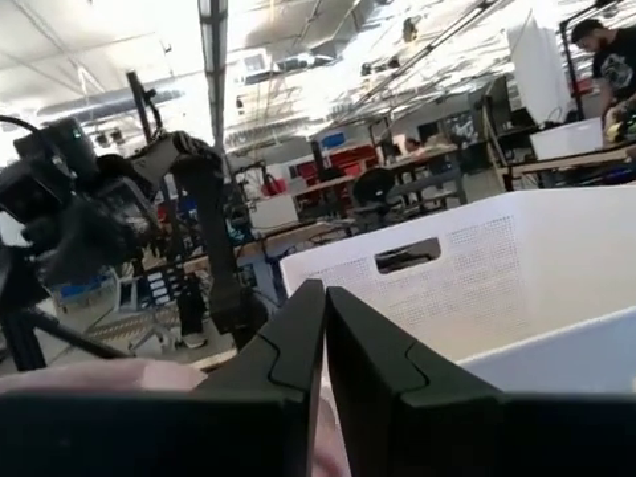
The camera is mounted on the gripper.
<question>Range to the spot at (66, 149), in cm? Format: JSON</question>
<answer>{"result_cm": 39.6}</answer>
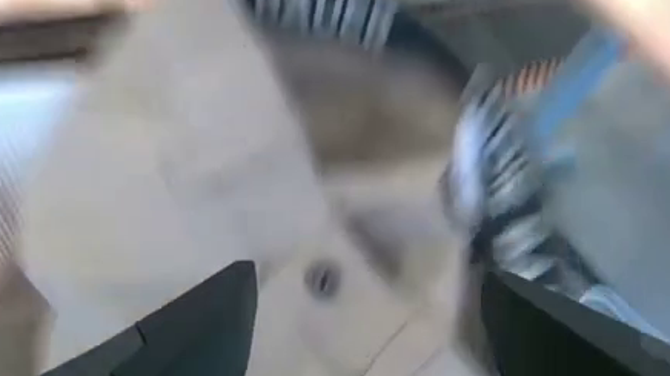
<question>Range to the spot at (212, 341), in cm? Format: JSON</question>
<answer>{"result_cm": 7.7}</answer>
